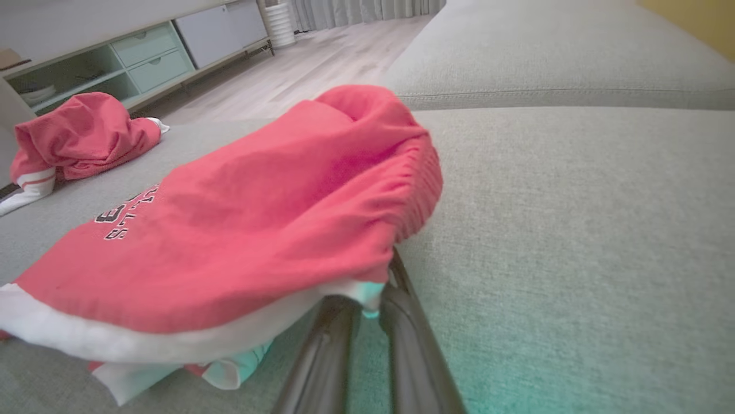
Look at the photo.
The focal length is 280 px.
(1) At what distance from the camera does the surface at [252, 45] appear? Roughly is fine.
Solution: 2442 millimeters
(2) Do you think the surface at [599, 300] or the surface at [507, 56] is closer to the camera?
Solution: The surface at [599, 300]
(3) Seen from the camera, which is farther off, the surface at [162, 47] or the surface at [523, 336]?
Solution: The surface at [162, 47]
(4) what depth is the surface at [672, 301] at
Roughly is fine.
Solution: 110 millimeters
